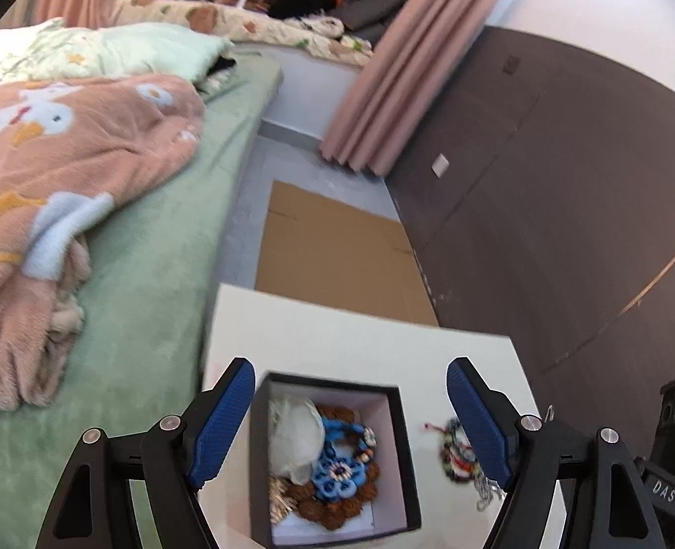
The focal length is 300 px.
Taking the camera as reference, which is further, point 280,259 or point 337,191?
point 337,191

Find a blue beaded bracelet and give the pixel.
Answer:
(339, 466)

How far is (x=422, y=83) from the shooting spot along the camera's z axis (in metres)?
1.261

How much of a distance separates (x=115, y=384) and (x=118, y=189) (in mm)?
198

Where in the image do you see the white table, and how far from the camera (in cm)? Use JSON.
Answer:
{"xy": [346, 331], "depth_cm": 30.9}

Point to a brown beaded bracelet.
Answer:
(332, 510)

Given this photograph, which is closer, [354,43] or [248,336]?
[248,336]

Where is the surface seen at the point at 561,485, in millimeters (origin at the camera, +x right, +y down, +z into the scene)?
(554, 528, 453)

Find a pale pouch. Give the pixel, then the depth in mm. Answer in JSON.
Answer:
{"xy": [295, 439], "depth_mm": 181}

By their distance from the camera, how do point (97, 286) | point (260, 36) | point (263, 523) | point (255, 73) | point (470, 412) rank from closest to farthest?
point (470, 412), point (263, 523), point (97, 286), point (255, 73), point (260, 36)

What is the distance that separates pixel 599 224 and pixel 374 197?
45.33 inches

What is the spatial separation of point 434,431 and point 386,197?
1489 millimetres

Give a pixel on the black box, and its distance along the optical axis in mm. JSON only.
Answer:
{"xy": [407, 454], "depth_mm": 184}

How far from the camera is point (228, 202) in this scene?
0.398m

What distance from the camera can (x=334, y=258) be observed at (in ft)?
3.572

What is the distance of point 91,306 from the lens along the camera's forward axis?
19.7 cm

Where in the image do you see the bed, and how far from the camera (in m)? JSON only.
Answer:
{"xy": [160, 253], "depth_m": 0.271}

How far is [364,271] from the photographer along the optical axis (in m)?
1.114

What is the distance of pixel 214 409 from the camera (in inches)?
3.09

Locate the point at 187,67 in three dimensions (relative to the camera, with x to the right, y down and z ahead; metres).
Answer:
(-0.326, -0.441, 0.475)

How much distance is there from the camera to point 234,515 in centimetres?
14.9

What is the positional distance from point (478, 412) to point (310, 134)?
67.21 inches

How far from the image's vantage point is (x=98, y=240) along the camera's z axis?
0.238 metres
